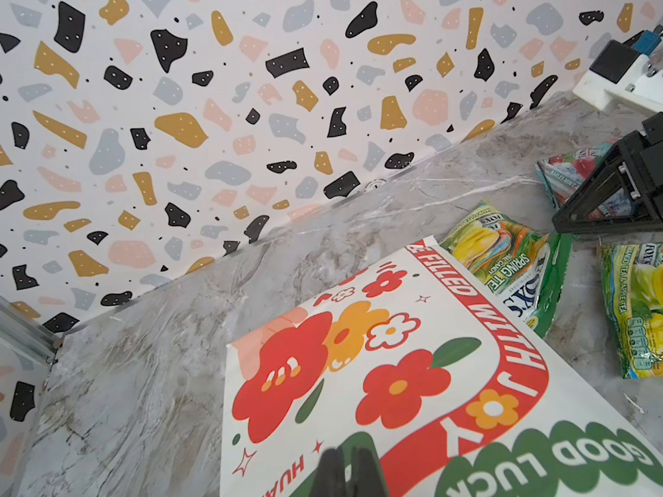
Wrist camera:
Give an estimate of the distance between the paper bag located at (407, 385) and the point at (145, 398). (in millimetres) A rough figure will do. Just the number.
Answer:
466
Give an estimate of the distance between the point at (192, 367) and the point at (135, 52). (in millimetres) A rough figure will do. Just the number.
Answer:
356
Give an estimate of the distance between the point at (175, 330) and the point at (518, 399). (in millimetres) A rough figure will do. Just the number.
Answer:
530
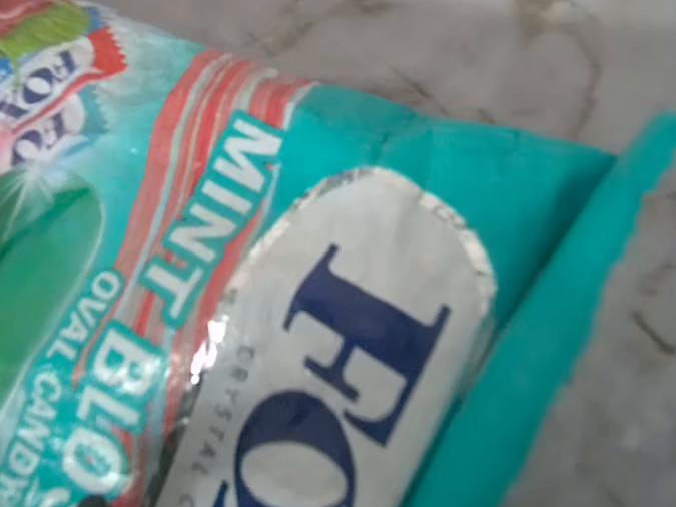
Give an estimate of the distance between the point at (38, 29) and the point at (663, 376). (in millimetres) A rough figure will do. Just the number.
Answer:
129
Give an estimate of the distance between the point at (157, 486) and the point at (146, 462). (in millimetres) A rough figure will do. Just the number.
Answer:
3
Give an estimate of the distance between the point at (300, 178) and the point at (159, 342). (in millimetres) A rough figure will do. Just the number.
Answer:
29
